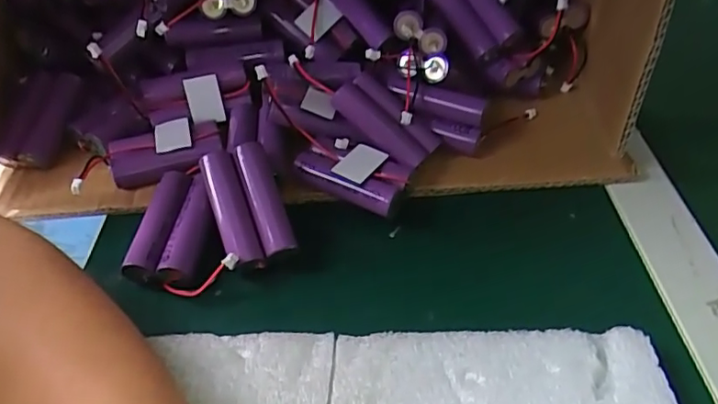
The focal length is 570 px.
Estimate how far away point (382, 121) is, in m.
0.341
